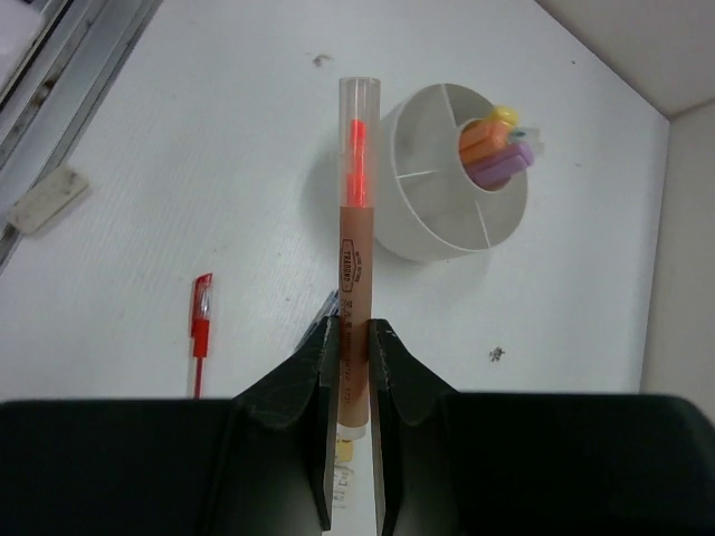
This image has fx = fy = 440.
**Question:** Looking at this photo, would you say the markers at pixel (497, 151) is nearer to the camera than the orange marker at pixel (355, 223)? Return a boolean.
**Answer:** false

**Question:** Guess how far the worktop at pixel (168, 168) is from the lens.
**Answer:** 13.7 in

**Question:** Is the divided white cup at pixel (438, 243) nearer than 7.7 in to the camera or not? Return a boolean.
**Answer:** false

